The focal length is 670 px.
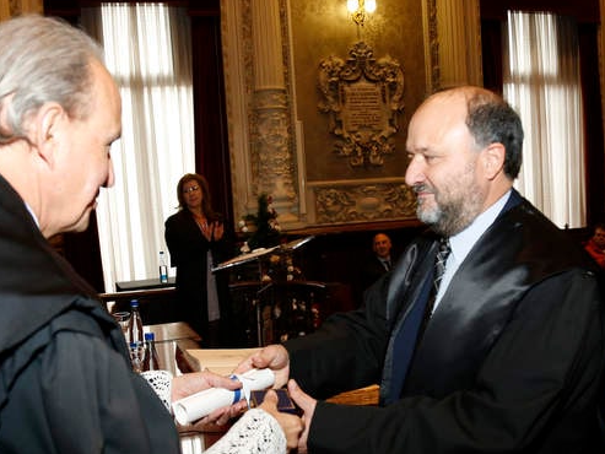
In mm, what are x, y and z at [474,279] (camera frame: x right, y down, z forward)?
(430, 132, 1693)

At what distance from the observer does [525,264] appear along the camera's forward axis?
1.65 metres

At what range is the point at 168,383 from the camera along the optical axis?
1885mm

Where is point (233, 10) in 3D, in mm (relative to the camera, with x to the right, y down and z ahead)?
(-819, -2554, 8016)

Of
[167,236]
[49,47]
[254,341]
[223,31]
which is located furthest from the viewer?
[223,31]

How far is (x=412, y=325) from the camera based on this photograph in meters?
1.91

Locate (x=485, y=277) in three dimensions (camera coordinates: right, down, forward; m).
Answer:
(0.45, 0.13, 1.68)

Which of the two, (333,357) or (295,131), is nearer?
(333,357)

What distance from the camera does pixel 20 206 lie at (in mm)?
984

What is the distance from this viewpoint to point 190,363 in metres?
2.58

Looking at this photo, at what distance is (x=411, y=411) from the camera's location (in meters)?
1.58

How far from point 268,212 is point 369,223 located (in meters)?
2.82

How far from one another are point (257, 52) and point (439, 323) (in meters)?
6.75

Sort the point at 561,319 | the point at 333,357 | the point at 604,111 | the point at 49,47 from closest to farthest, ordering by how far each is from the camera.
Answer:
the point at 49,47, the point at 561,319, the point at 333,357, the point at 604,111

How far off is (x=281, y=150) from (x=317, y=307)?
148 inches

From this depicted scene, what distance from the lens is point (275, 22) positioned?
7994 mm

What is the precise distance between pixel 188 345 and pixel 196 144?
4.81 metres

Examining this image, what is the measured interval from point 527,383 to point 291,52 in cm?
712

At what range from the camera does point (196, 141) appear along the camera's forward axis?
8.13 meters

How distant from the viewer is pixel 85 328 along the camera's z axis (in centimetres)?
92

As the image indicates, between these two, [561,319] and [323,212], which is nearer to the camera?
[561,319]

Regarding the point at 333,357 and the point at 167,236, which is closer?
the point at 333,357

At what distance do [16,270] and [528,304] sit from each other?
3.88ft
